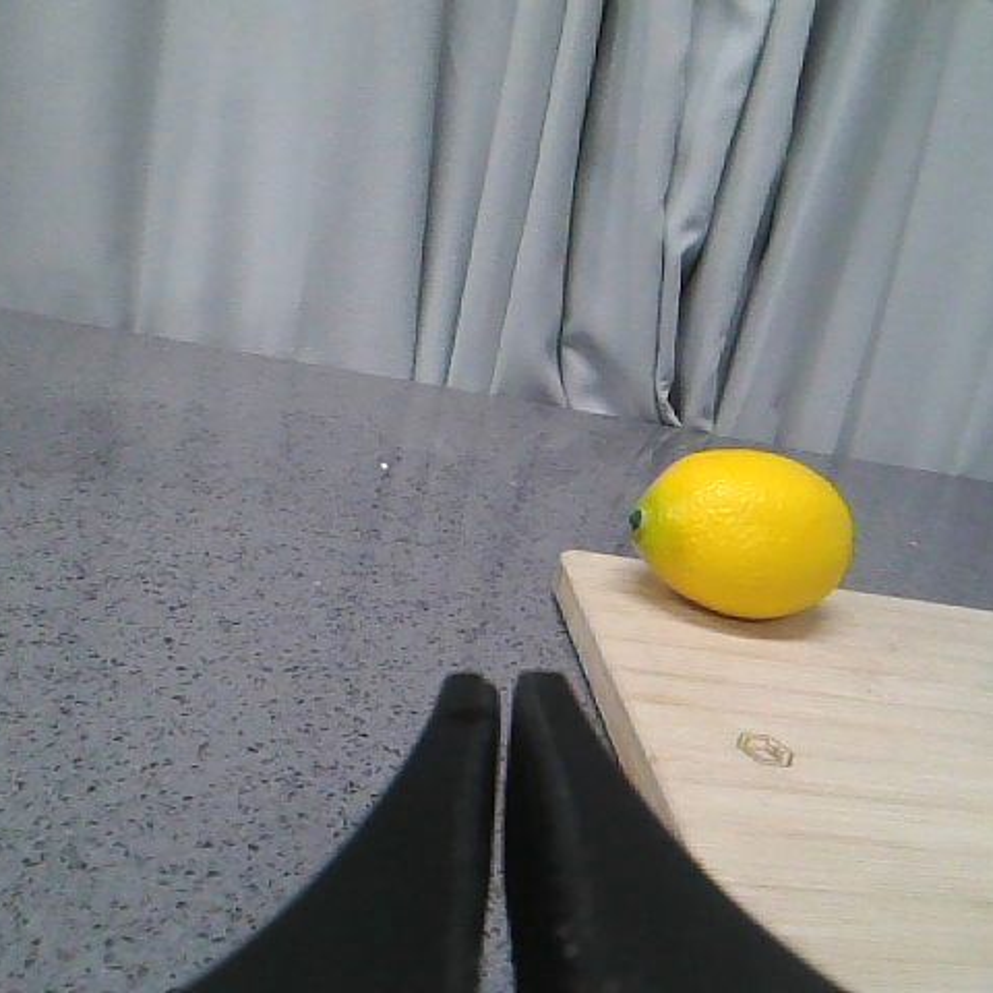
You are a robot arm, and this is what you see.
<question>How wide is the lemon at (x=743, y=528) from the gripper's point of view?</question>
<answer>Approximately 7.8 centimetres.</answer>
